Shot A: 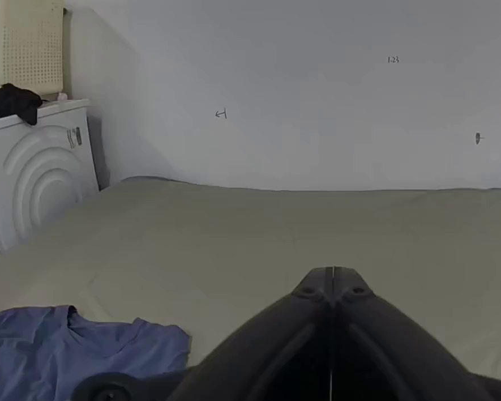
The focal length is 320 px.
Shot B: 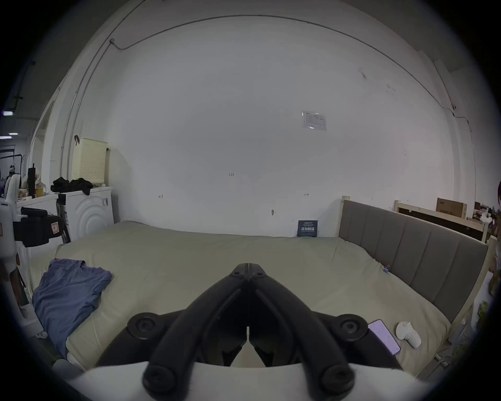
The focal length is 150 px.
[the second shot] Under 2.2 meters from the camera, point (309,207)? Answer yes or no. yes
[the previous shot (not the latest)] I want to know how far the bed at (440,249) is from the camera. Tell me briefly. The depth is 0.669 meters.
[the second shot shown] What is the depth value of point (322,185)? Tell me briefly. Its depth is about 1.132 meters.
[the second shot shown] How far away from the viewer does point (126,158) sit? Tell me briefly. Around 1.121 meters.
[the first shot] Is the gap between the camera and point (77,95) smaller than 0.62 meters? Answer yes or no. no
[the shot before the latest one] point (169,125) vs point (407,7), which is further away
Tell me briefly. Point (169,125) is further.
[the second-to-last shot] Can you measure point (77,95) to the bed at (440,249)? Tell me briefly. The distance is about 1.609 meters.
